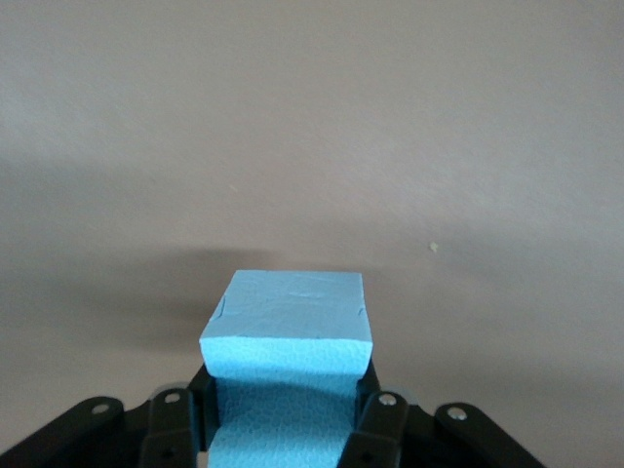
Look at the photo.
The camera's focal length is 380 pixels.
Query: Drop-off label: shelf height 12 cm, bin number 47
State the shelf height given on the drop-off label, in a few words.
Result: 12 cm
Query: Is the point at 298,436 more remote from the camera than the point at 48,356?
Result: no
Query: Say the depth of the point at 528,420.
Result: approximately 11.9 in
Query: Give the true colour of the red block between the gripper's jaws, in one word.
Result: Blue
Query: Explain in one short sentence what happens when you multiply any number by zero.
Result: The result is always zero.
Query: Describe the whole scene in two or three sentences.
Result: A black two-fingered gripper holds a light blue block at the bottom of the view. Behind it is a plain greyish-beige surface with soft shadows and a tiny pale speck.
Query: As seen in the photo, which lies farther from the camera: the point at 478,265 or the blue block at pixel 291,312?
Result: the point at 478,265
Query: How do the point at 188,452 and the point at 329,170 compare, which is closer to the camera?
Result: the point at 188,452
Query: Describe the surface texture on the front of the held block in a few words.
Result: Finely pebbled and foam-like
